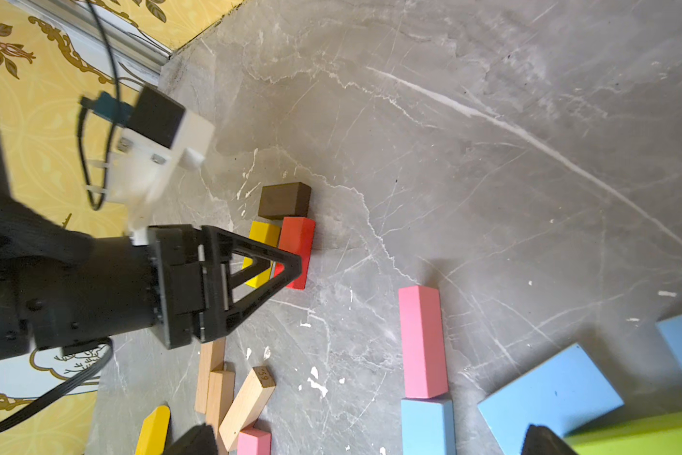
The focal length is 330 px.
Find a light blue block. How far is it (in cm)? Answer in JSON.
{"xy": [563, 393], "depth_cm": 15.7}
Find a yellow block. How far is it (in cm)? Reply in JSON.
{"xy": [150, 446], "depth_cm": 37.7}
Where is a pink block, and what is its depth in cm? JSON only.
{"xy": [418, 298], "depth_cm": 19.6}
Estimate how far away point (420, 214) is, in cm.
23.7
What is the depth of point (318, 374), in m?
0.27
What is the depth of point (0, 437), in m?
0.52
